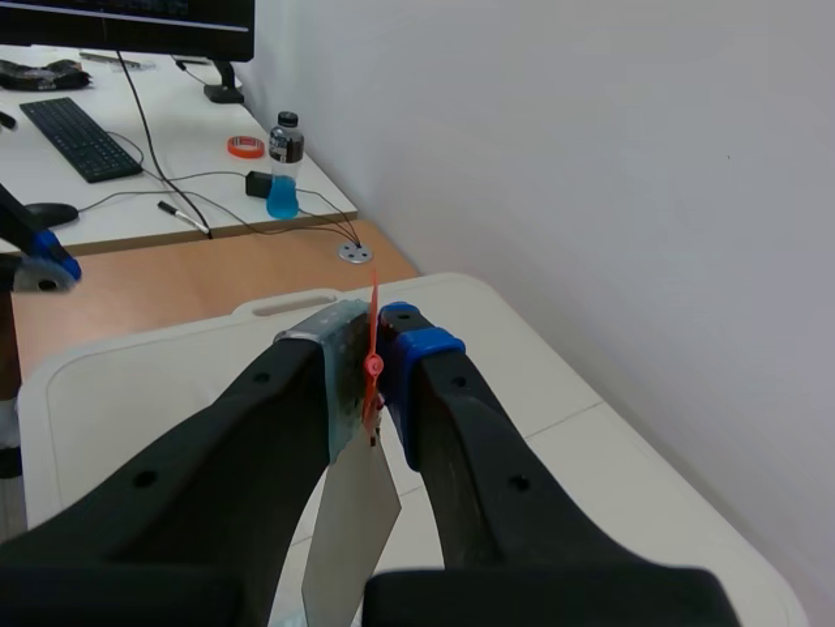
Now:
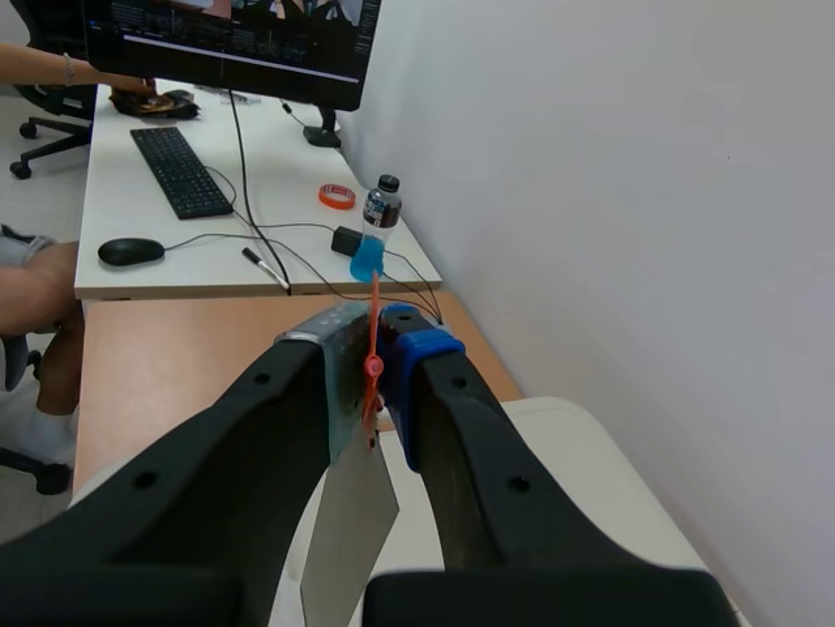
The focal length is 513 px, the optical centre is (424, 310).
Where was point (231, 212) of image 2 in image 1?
[141, 171]
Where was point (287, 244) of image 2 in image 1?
[202, 194]
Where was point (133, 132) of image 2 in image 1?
[23, 106]
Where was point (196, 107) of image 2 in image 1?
[86, 75]
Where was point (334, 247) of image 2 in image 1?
[249, 192]
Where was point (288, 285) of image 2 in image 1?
[208, 230]
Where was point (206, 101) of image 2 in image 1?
[97, 70]
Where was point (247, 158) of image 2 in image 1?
[148, 120]
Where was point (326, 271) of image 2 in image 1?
[244, 213]
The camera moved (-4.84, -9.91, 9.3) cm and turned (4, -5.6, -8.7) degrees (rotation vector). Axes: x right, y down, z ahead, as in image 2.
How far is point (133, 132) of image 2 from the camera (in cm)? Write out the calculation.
Same point in image 1: (23, 106)
Lens distortion: too large to triangulate
Depth by eye ≈ 125.0 cm
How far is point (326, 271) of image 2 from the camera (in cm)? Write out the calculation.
Same point in image 1: (244, 213)
Lens distortion: small
Corrected for the turn = (244, 213) rotated by (-4, 5.6, 8.7) degrees = (313, 230)
Shift in y = 230 − 271 = -41 px
Pixels from centre = 230 − 310 = -80 px
Depth = (focal length × move down − pixels from centre × move ahead) ÷ shift = (513 × (-9.91) − (-80) × 9.3) ÷ (-41) = (-5083.83 − (-744)) ÷ (-41) = -4339.83 ÷ (-41) = 105.8 cm
